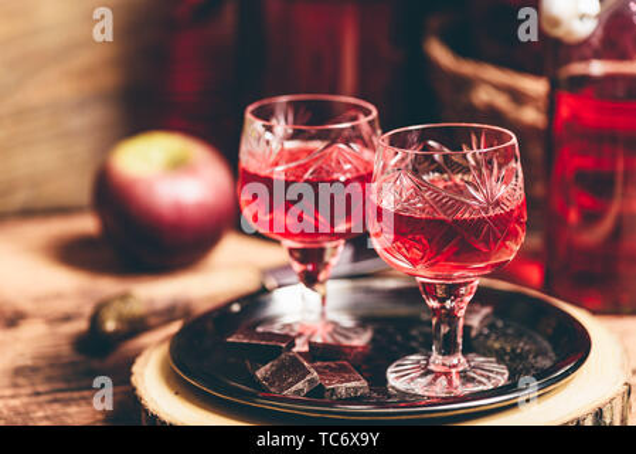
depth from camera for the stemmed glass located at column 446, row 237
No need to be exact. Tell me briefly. Depth: 25 inches.
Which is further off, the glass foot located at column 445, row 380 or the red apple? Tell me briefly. That's the red apple.
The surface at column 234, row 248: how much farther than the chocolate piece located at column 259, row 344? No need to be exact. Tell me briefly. The surface at column 234, row 248 sits 10 inches further back.
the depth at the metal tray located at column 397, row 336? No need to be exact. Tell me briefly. Around 28 inches.
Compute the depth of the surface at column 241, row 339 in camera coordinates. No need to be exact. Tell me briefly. Maybe 27 inches.
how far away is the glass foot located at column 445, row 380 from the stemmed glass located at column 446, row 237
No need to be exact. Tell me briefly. Straight line: 3 inches.
